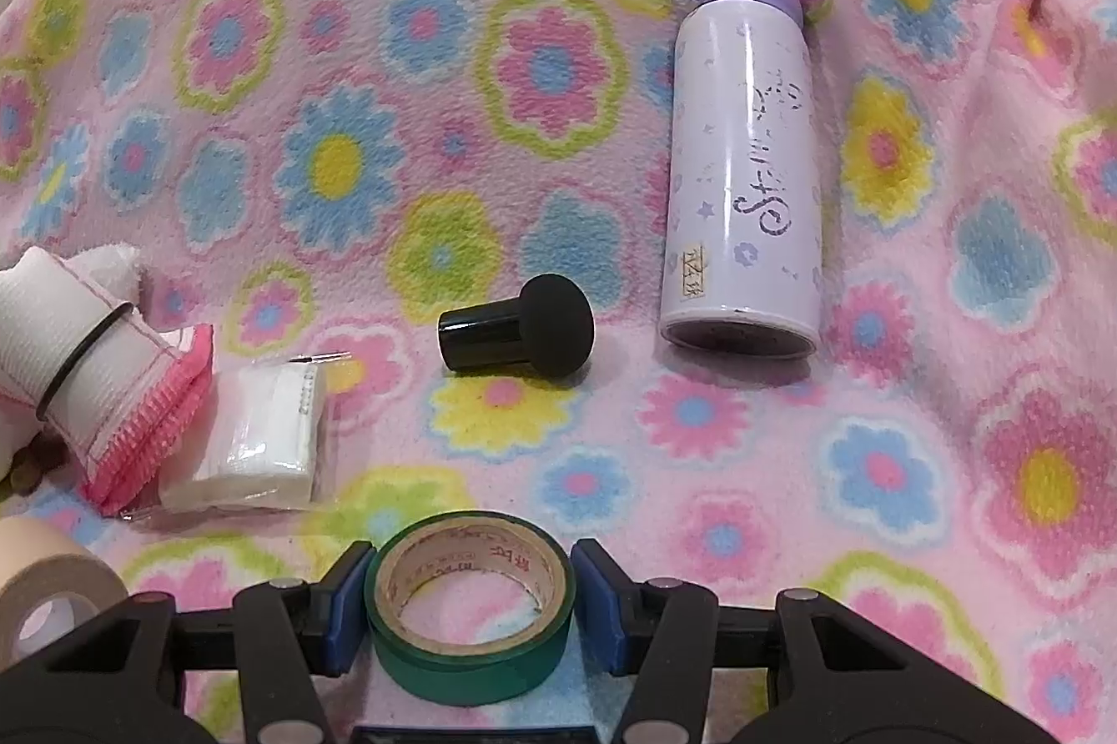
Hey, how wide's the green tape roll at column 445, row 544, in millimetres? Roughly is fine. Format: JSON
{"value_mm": 41}
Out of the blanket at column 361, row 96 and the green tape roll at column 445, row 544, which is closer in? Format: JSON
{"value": "green tape roll"}
